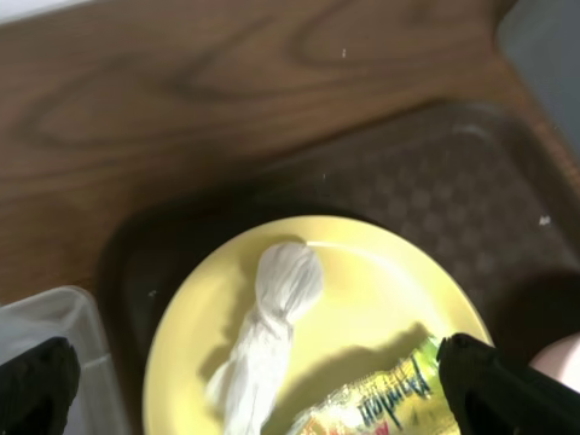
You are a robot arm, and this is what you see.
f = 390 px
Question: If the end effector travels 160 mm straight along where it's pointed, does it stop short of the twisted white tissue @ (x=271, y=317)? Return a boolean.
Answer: false

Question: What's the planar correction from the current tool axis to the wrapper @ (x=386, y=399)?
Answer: The alignment correction needed for the wrapper @ (x=386, y=399) in the end effector's frame is 71 mm to the right and 108 mm down.

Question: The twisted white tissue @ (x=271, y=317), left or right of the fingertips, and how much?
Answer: Taken left-right from the claw, the twisted white tissue @ (x=271, y=317) is located 9 mm to the right.

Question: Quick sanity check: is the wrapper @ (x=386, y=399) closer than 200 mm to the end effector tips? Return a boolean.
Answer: true

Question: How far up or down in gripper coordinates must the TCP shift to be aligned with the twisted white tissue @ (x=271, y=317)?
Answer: In the gripper's own frame, the vertical correction needed to align with the twisted white tissue @ (x=271, y=317) is 64 mm down.

